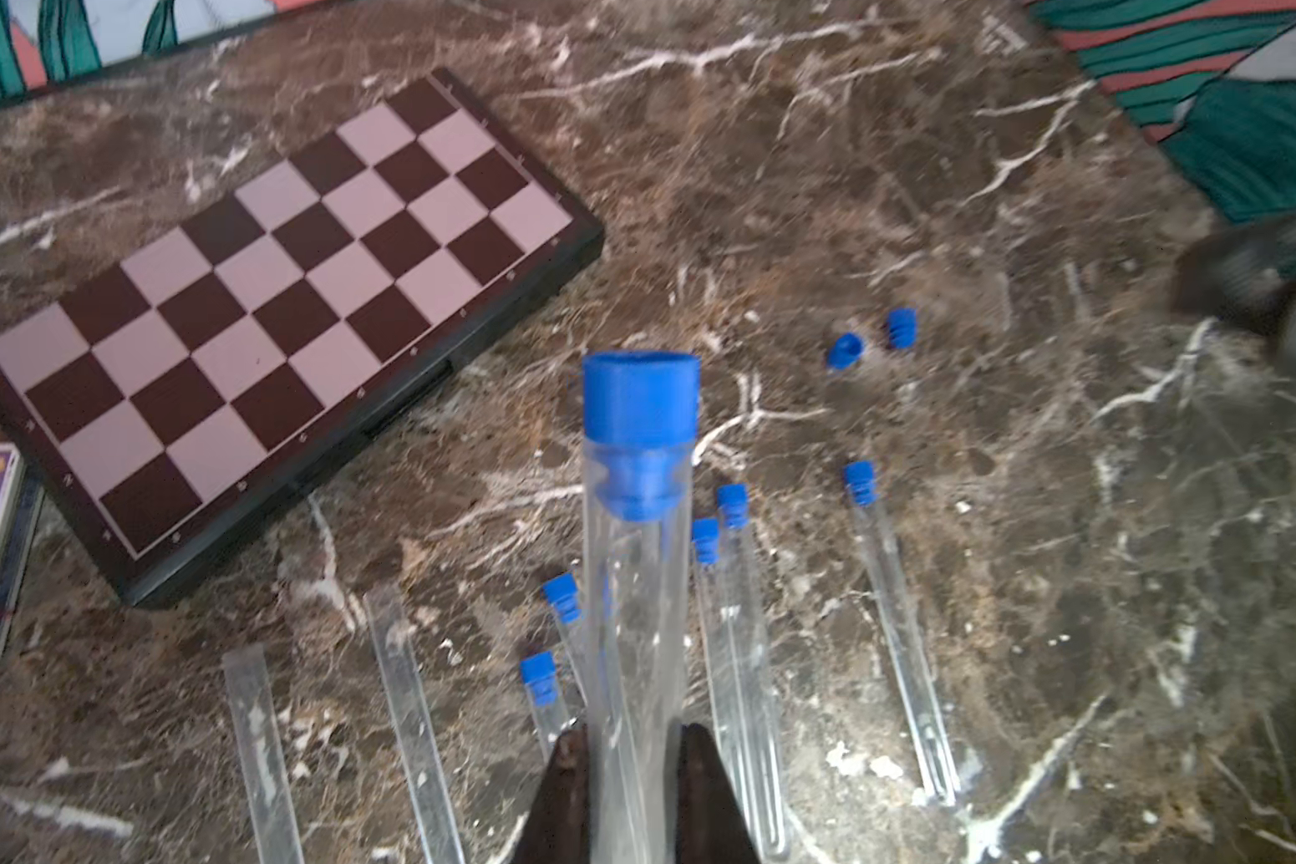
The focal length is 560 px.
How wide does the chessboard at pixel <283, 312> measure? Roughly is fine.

147 mm

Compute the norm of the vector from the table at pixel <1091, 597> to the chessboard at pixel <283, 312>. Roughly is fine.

453 mm

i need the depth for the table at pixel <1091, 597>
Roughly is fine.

309 mm

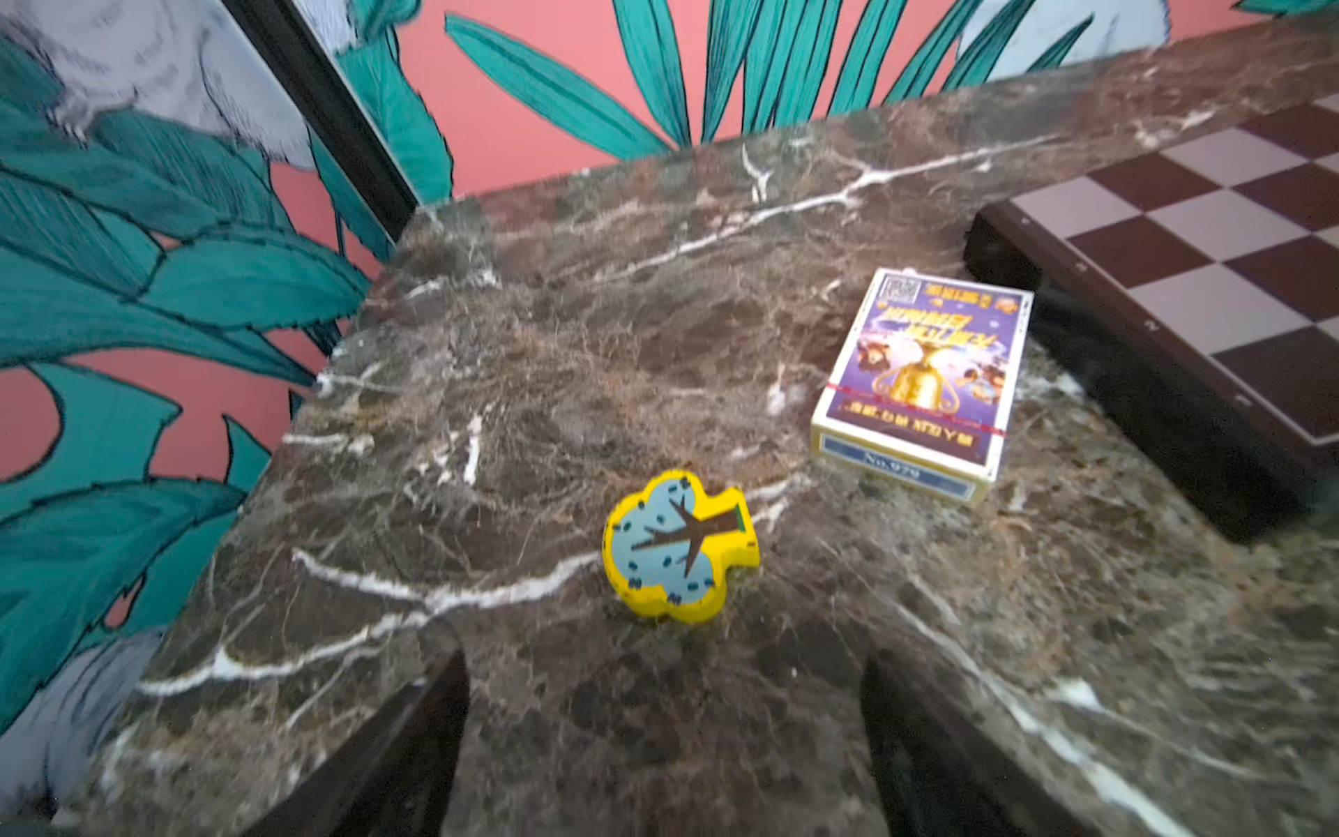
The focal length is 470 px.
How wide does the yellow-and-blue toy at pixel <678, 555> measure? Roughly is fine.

48 mm

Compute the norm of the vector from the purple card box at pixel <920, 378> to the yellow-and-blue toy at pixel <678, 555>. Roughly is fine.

110 mm

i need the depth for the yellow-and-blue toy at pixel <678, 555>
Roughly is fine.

163 mm

